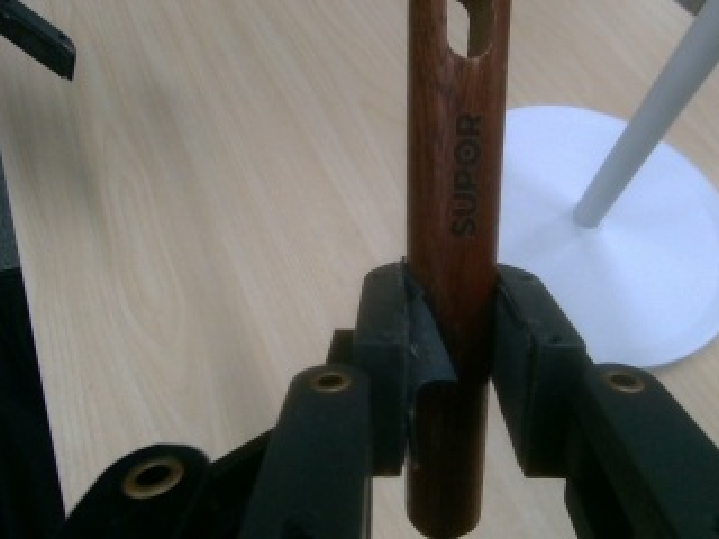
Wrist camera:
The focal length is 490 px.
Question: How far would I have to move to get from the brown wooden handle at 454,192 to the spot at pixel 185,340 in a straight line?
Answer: 0.227 m

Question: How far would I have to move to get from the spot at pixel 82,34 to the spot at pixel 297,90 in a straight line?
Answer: 0.179 m

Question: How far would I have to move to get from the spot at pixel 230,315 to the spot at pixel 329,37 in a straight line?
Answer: 0.258 m

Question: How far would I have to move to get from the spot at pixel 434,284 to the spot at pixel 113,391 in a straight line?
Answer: 0.229 m

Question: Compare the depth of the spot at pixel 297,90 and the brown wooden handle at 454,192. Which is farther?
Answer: The spot at pixel 297,90

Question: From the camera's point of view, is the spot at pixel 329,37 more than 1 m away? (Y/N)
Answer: N

